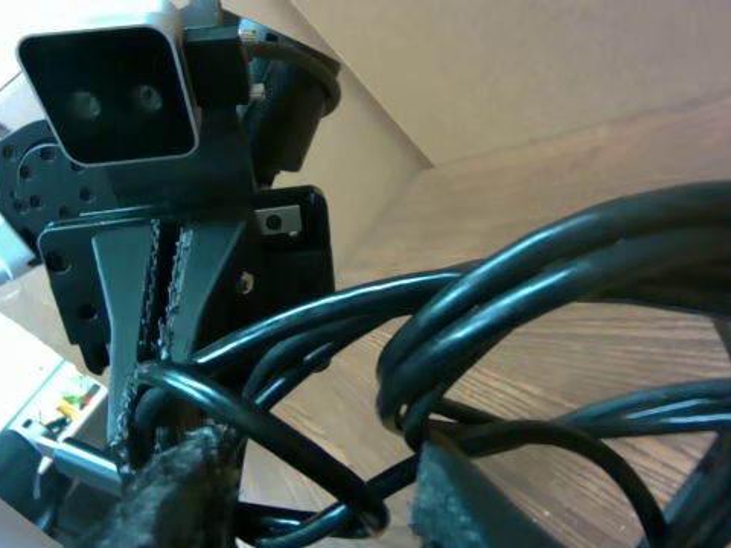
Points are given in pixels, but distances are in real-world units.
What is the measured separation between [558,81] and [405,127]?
38.3cm

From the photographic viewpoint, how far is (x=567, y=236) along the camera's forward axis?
7.7 centimetres

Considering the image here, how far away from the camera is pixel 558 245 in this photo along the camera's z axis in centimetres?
7.7

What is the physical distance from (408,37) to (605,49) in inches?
11.97

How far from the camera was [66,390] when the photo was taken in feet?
11.171

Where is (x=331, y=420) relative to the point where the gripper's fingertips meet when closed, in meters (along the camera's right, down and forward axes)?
(-0.041, 0.167, 0.580)

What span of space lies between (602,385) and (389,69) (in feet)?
2.209

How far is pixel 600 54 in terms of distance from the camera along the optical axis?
593 millimetres

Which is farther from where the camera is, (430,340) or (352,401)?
(352,401)

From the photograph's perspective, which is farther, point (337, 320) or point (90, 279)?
point (90, 279)

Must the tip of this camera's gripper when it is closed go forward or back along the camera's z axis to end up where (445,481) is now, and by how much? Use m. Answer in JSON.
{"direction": "back", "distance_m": 0.019}

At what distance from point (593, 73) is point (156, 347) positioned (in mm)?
654

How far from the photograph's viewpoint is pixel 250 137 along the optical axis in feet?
0.733

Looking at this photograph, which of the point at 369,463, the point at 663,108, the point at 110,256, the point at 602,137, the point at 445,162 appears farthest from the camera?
the point at 445,162

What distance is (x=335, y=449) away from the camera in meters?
0.617

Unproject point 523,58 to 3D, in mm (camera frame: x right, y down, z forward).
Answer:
(208, -287, 670)

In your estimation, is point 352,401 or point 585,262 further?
point 352,401

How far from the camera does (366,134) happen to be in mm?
1048

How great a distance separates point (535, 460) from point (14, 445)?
401.6cm

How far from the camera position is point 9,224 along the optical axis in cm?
22.8

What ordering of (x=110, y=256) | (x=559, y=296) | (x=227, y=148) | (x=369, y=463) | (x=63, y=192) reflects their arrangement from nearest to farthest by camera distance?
(x=559, y=296)
(x=110, y=256)
(x=227, y=148)
(x=63, y=192)
(x=369, y=463)

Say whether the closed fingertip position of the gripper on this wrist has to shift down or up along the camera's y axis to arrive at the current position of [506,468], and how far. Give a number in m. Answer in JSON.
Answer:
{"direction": "down", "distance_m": 0.126}

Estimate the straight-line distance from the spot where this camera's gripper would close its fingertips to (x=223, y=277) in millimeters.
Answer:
66

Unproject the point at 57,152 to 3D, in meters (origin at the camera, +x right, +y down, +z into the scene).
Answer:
(-0.139, -0.055, 0.212)

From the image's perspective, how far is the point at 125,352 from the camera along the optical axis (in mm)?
117

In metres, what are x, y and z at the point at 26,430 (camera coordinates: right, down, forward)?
(-2.409, 1.113, 3.326)

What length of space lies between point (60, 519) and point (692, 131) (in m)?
4.077
